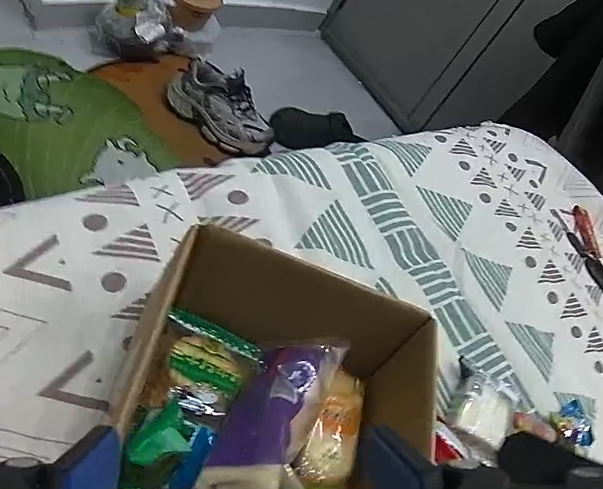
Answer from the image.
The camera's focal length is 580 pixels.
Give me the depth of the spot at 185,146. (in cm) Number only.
113.0
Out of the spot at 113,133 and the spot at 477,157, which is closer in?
spot at 477,157
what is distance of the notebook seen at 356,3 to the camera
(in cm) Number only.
No notebook visible
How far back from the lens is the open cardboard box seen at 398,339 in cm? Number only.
34.7
